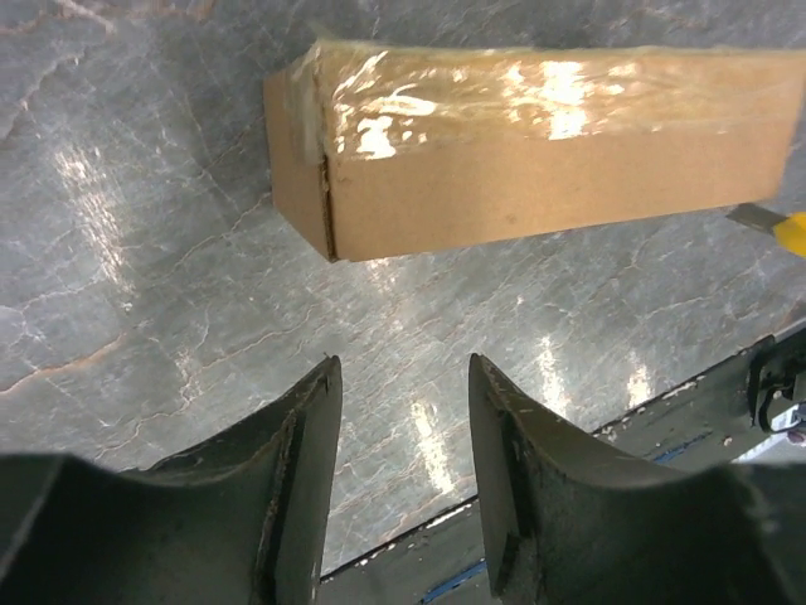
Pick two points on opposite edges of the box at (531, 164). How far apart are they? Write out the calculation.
Real span: about 5.0 cm
Edges: (530, 235), (535, 52)
Span in pixels = sqrt((535 - 530)^2 + (235 - 52)^2) = 183 px
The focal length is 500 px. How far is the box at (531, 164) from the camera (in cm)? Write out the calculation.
Distance = focal length * real span / span in pixels = 500 * 5.0 / 183 = 13.7 cm
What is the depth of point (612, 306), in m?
0.310
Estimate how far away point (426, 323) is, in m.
0.259
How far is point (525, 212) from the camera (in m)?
0.146
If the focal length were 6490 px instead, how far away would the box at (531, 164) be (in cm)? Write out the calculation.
Distance = focal length * real span / span in pixels = 6490 * 5.0 / 183 = 177.3 cm
